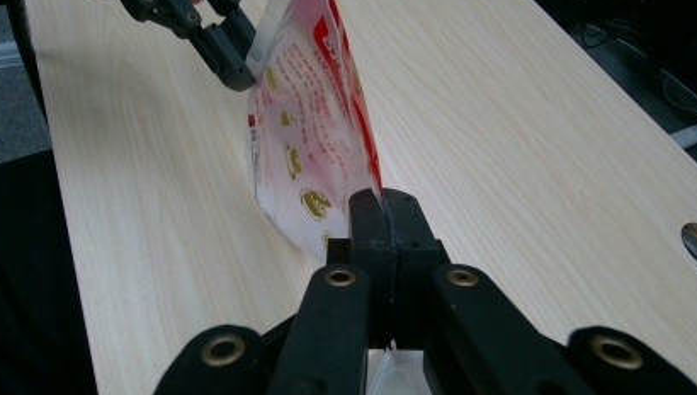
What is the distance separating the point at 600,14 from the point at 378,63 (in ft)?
5.683

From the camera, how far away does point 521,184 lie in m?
0.360

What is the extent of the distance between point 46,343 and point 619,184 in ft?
1.839

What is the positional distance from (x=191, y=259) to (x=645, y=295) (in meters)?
0.385

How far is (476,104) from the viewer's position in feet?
1.317

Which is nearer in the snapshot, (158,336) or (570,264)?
(158,336)

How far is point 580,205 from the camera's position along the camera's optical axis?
36.0cm

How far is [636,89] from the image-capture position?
1.468 meters

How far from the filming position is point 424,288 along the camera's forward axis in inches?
3.13

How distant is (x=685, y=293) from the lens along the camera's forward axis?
332 mm

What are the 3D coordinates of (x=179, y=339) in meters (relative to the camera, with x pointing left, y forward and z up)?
(0.115, 0.251, -0.097)

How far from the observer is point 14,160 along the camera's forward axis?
1.212ft

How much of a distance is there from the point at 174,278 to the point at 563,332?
0.306 metres

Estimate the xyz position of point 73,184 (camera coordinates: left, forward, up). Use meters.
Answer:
(0.217, 0.290, 0.010)

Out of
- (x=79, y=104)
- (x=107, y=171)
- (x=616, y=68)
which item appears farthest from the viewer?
(x=616, y=68)

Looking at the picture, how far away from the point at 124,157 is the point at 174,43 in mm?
141

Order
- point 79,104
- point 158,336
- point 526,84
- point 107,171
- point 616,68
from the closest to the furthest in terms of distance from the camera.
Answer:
point 158,336 → point 107,171 → point 79,104 → point 526,84 → point 616,68

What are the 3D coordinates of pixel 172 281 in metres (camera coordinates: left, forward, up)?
(0.128, 0.268, -0.061)

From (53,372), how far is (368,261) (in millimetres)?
368

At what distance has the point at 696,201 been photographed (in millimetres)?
386

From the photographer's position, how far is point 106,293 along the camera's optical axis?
25.7 centimetres

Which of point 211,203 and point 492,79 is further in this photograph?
point 492,79

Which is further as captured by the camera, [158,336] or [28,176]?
[28,176]
